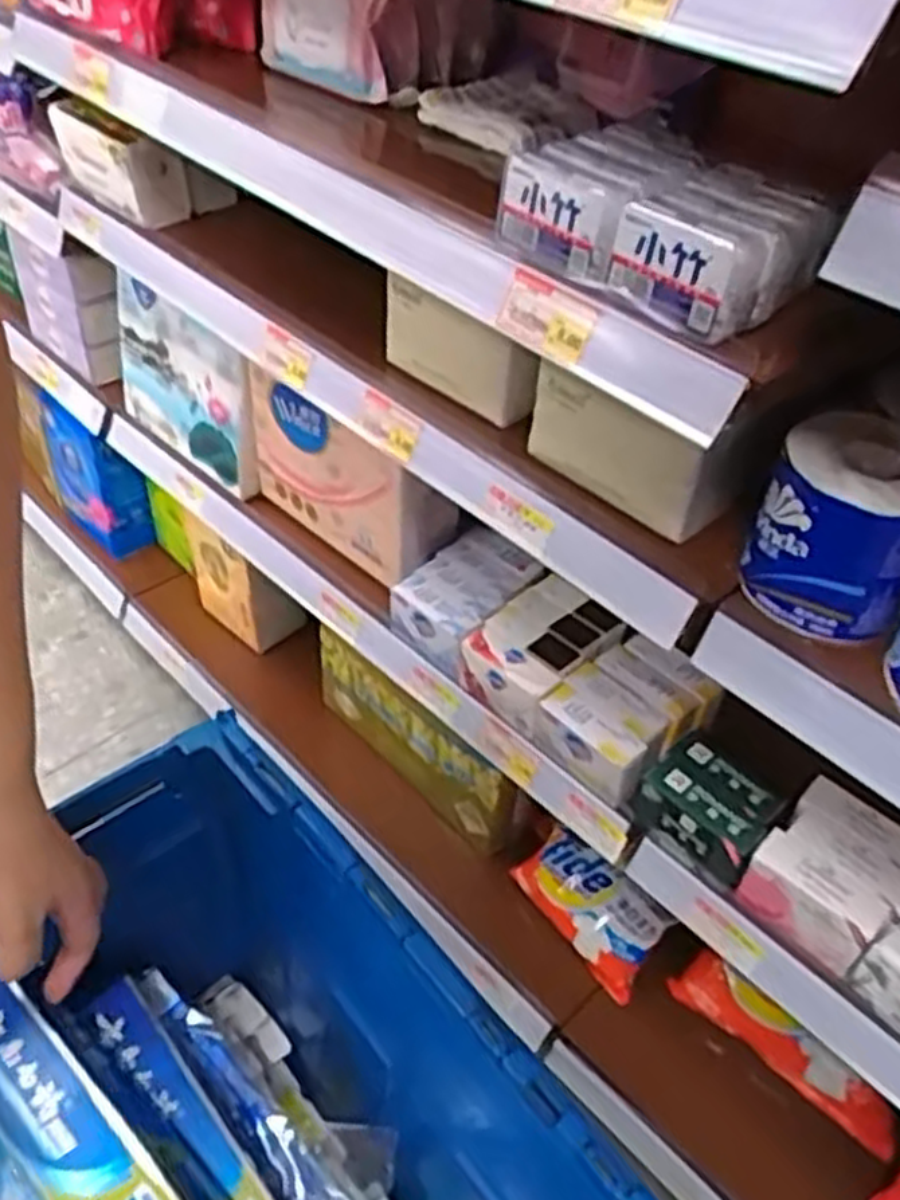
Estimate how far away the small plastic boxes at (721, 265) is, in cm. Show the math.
Edge pixels: (623, 210), (806, 288)
Physical size ~ 11.1 cm
Apparent size = sqrt((806 - 623)**2 + (288 - 210)**2) = 199 px
Focal length ~ 940 px
Depth = focal length * physical size / apparent size = 940 * 11.1 / 199 = 52.4 cm
